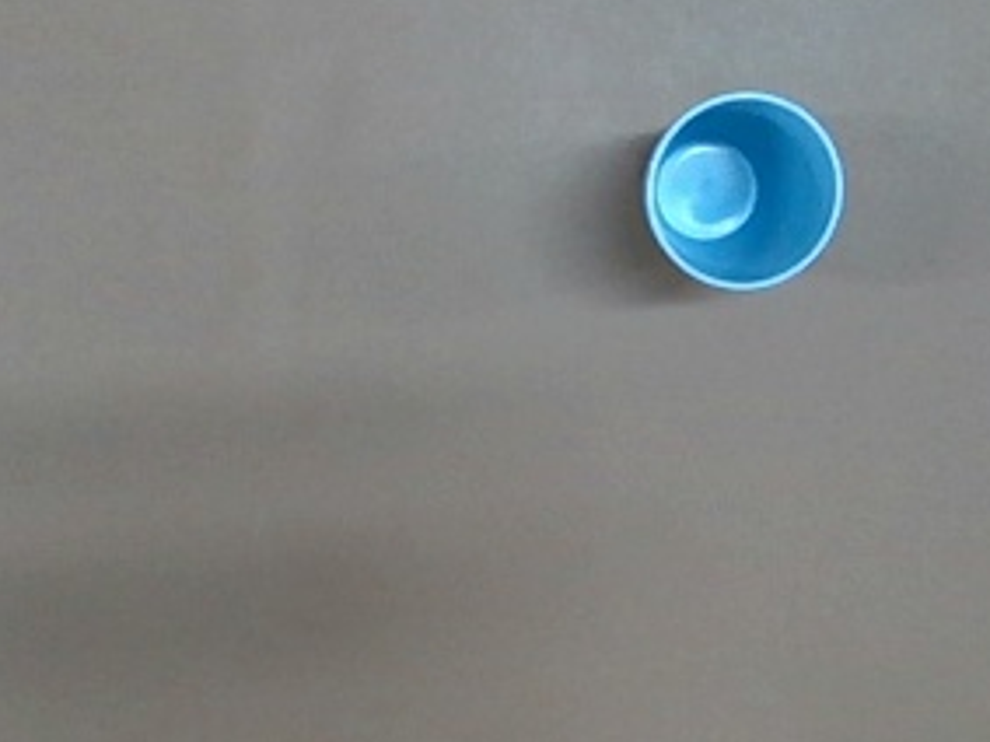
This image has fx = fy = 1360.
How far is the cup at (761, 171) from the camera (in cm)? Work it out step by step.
Actual span ≈ 9.0 cm
Endpoints: (673, 260), (814, 119)
Span in the image = √((814 - 673)² + (260 - 119)²) = 199 px
Distance = focal length × actual span / span in the image = 1360 × 9.0 / 199 = 61.5 cm
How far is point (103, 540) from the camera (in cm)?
68.5
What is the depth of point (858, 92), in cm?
64.0
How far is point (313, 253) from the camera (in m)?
0.663
